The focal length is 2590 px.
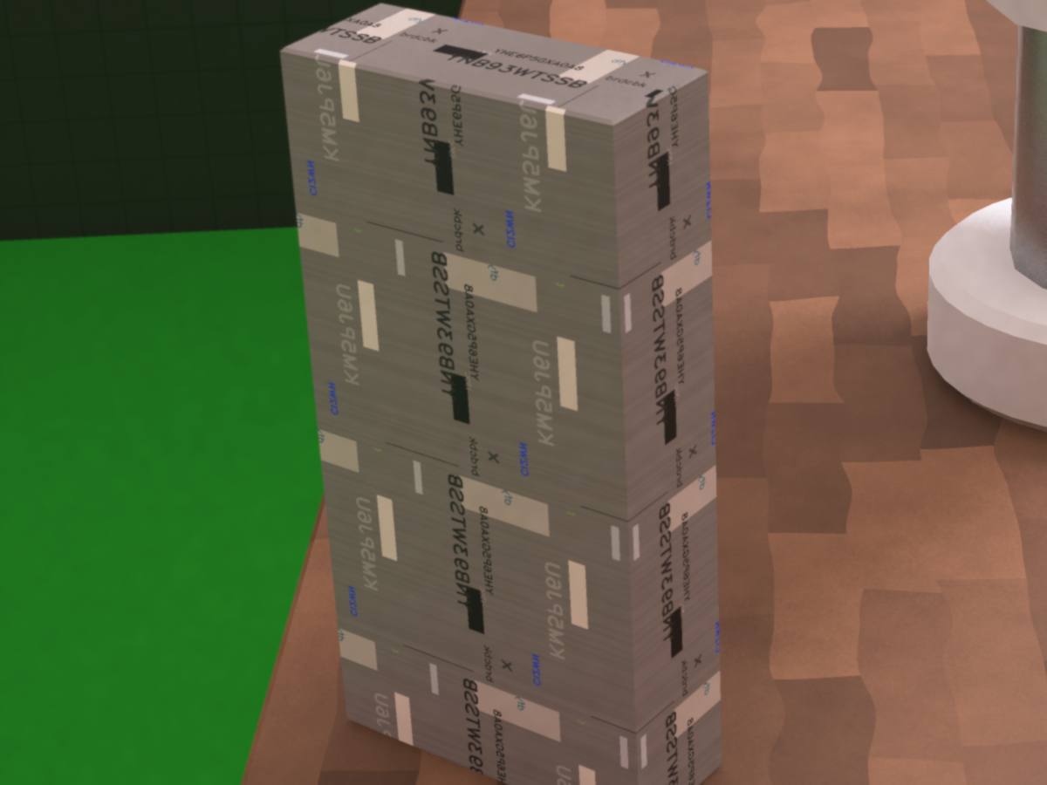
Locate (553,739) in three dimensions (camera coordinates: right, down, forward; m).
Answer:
(0.007, 0.082, 0.612)

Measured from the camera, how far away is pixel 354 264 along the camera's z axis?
1.928ft

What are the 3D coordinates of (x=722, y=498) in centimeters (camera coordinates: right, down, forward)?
(5.8, 3.1, 74.8)

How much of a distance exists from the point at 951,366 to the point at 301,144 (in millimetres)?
281

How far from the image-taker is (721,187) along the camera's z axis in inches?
37.41

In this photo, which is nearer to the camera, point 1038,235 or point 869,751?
point 869,751

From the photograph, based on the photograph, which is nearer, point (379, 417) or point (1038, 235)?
point (379, 417)

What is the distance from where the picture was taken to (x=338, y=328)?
600mm

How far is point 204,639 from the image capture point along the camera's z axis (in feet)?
8.064

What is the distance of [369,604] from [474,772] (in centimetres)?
4.9

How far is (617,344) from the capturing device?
54.8 cm

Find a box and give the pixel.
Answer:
(514,392)

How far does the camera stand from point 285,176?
3.285 m

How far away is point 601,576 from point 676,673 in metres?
0.038

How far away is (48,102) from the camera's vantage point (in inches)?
127.53

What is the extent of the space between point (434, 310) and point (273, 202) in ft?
9.021

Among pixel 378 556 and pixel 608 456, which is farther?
pixel 378 556

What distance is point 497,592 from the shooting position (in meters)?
0.603
